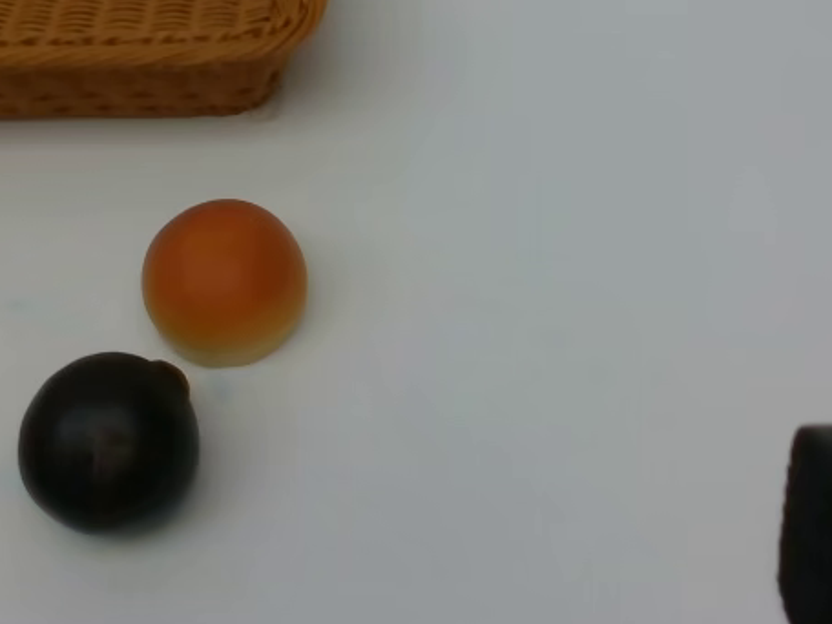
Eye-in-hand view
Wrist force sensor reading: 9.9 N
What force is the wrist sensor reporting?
9.9 N
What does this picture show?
A round orange object and a round, dark, shiny object lie near the edge of a brown woven basket, with a black shape at the right edge of the view.
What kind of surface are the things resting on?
A plain white surface
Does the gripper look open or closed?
Can't tell; only a dark part at the right edge is visible
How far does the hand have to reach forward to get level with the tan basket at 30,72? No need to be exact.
approximately 39 cm
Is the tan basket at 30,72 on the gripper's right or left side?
left
